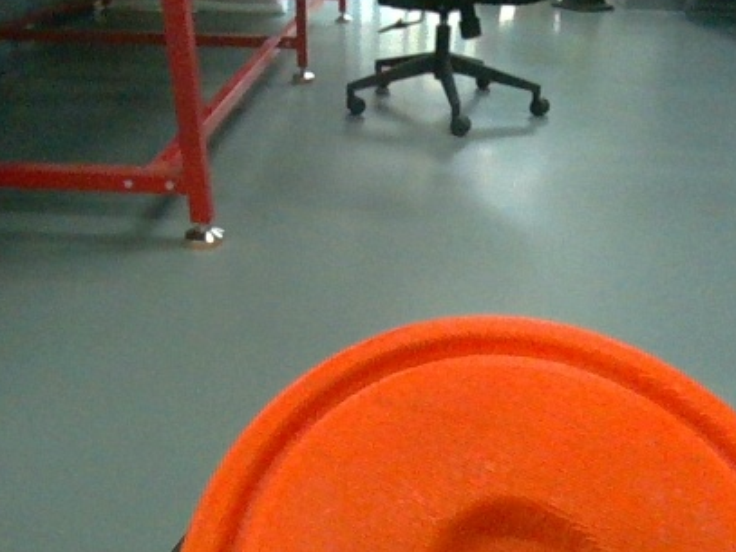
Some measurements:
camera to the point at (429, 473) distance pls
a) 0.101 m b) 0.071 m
b
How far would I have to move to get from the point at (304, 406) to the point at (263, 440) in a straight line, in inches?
0.2 in
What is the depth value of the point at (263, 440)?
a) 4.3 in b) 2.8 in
b
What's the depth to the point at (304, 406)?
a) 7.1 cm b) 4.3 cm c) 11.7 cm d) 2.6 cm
a
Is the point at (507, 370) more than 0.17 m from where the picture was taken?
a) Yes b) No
b
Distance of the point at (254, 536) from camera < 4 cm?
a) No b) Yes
a
